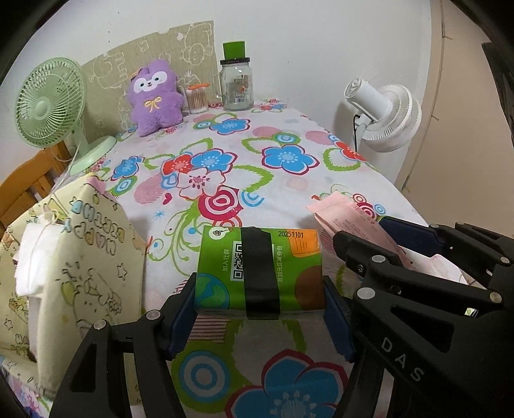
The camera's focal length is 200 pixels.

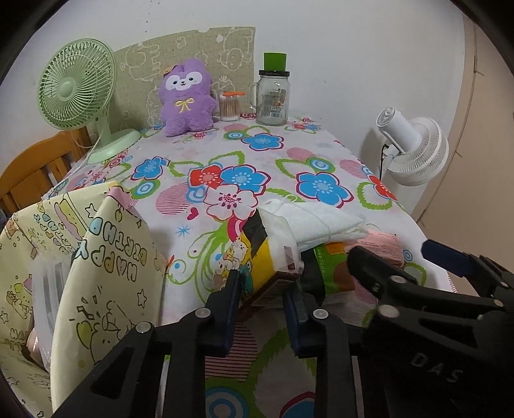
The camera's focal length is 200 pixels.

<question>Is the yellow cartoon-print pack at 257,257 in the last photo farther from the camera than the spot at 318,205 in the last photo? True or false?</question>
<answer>False</answer>
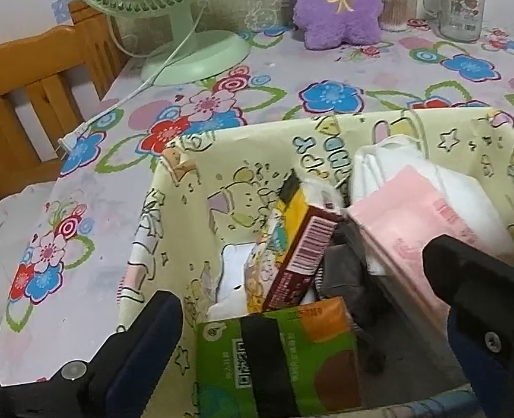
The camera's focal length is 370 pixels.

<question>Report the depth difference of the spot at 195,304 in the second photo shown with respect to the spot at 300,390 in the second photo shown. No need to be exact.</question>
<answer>5 cm</answer>
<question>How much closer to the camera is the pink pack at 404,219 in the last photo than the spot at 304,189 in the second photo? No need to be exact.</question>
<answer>12 cm</answer>
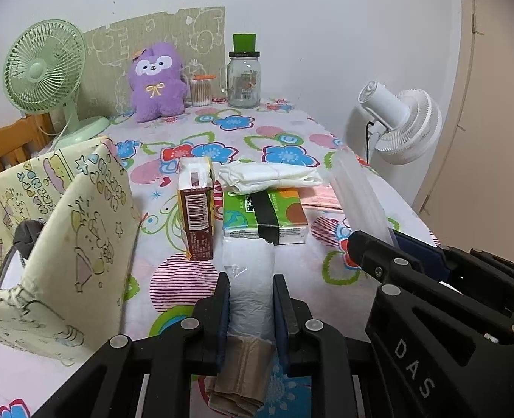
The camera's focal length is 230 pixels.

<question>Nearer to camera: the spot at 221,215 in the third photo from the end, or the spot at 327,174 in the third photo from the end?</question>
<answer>The spot at 221,215 in the third photo from the end</answer>
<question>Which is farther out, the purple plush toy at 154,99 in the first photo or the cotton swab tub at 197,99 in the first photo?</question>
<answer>The cotton swab tub</answer>
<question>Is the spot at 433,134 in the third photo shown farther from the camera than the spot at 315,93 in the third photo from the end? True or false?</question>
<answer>False</answer>
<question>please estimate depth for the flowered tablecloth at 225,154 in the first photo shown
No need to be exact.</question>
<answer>29 cm</answer>
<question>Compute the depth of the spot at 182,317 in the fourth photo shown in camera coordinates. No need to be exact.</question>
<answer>14 cm</answer>
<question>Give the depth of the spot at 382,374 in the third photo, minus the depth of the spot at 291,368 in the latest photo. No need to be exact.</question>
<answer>12 cm</answer>
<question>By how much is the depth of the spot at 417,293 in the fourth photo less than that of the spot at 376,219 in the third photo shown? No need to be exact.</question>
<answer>7 cm</answer>
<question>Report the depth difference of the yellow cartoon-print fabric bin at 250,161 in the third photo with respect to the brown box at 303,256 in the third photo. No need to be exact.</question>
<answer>3 cm</answer>
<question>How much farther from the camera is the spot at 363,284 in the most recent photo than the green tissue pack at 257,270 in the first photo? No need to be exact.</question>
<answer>7 cm</answer>
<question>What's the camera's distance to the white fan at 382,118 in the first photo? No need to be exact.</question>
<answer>50 cm</answer>
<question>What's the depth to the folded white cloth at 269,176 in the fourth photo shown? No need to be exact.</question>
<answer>20 cm</answer>
